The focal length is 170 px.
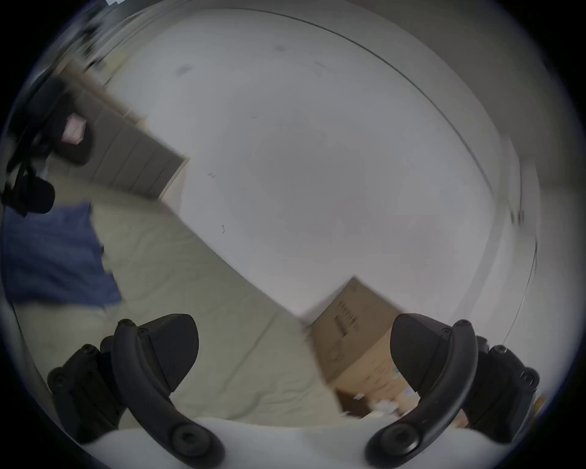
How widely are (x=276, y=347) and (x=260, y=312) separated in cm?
23.7

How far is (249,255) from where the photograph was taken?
112.9cm

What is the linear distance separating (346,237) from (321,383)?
900 mm

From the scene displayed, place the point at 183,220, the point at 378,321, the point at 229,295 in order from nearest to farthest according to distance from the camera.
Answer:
the point at 378,321, the point at 229,295, the point at 183,220

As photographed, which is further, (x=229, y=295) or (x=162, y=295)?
(x=229, y=295)

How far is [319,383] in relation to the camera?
22.78 inches

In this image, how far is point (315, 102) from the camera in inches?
43.56

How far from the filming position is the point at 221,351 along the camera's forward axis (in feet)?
1.444

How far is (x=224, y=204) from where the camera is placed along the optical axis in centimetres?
110.8

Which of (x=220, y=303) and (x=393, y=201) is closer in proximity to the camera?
(x=220, y=303)

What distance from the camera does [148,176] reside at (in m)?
0.801

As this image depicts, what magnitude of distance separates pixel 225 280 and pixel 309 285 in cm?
56.0

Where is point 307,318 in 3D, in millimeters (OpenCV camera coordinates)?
(106, 611, 1168)

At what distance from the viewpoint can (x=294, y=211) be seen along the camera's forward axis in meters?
1.134

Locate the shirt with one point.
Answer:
(53, 252)

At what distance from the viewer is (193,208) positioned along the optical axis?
109.5cm

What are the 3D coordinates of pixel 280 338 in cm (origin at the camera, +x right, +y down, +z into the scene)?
(-6.1, 51.2, 76.3)

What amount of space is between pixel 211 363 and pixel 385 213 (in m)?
1.322
